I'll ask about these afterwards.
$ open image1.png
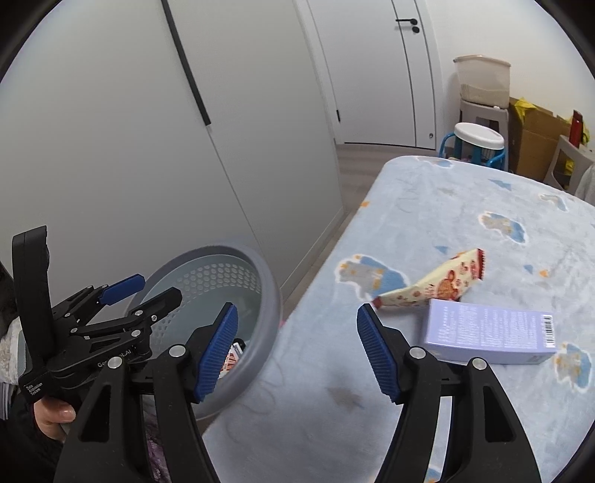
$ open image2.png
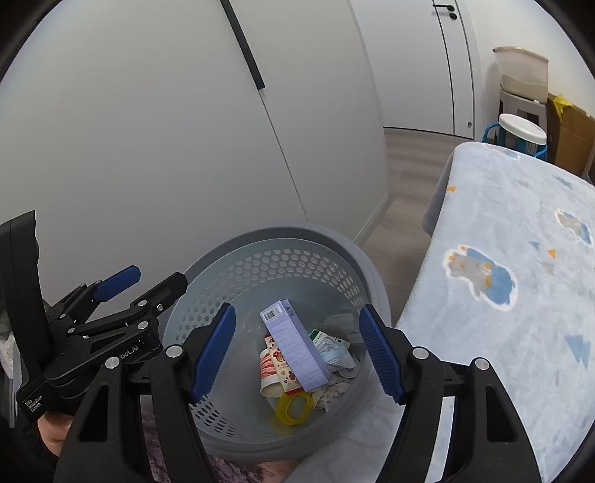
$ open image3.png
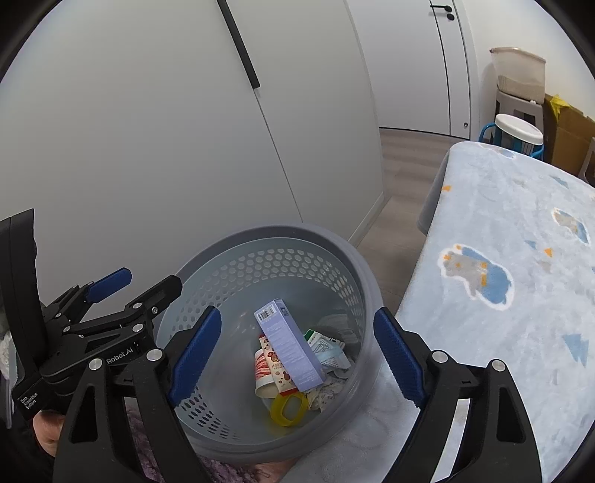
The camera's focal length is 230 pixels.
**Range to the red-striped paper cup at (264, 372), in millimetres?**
344

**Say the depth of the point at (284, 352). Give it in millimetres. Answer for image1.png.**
206

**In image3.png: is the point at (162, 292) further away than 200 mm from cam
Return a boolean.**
False

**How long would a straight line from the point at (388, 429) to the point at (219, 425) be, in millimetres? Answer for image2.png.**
175

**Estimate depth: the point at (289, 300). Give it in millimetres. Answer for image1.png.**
816

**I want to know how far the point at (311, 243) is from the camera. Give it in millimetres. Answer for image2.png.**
269

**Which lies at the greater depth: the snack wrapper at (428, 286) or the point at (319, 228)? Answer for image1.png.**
point at (319, 228)

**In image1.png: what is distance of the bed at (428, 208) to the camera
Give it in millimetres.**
302

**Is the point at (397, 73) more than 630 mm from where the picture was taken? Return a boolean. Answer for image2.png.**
True

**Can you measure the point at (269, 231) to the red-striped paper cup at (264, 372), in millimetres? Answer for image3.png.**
239

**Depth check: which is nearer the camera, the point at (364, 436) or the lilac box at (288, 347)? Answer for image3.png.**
point at (364, 436)

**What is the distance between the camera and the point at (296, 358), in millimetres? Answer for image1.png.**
199

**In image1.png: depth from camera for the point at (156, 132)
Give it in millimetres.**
334

